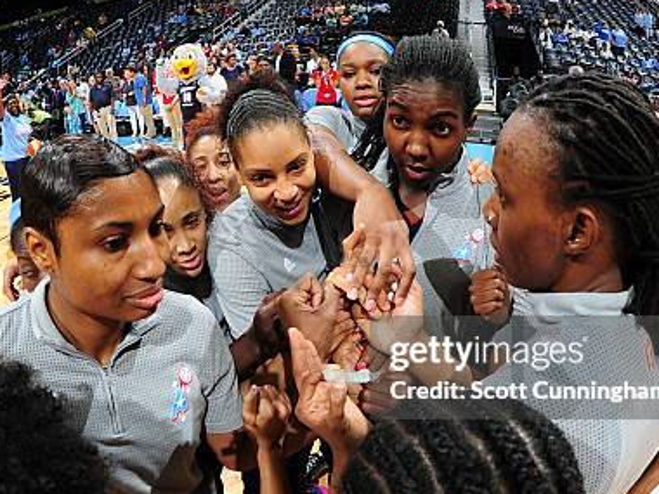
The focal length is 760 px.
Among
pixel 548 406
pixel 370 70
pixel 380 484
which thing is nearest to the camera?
pixel 380 484

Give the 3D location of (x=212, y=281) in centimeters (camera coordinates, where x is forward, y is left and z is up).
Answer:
(228, 36, -11)

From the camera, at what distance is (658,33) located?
11.1m

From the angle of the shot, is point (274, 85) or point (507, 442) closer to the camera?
point (507, 442)

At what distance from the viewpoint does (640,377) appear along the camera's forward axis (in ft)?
4.38

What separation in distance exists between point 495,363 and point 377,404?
0.92 feet

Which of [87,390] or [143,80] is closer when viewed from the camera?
[87,390]

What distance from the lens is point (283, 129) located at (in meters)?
2.03

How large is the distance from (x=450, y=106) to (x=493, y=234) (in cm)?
60

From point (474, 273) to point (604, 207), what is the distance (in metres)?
0.66

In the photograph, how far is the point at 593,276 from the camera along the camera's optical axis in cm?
136

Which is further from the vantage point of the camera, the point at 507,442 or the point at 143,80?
the point at 143,80

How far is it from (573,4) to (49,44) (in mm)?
8812

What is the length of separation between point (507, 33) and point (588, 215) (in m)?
11.3

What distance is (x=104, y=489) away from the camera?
1.07m

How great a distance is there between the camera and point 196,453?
66.6 inches

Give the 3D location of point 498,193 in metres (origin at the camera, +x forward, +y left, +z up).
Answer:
(1.45, -0.32, 0.10)

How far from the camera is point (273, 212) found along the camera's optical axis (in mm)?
2043

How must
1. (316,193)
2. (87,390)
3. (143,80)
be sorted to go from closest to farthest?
(87,390) < (316,193) < (143,80)

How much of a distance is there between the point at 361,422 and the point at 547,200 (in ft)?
1.68

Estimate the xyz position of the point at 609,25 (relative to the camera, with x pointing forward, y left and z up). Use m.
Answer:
(11.45, -4.08, 3.25)

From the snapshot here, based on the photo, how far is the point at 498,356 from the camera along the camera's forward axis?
1.56 m

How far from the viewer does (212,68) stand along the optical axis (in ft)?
37.1
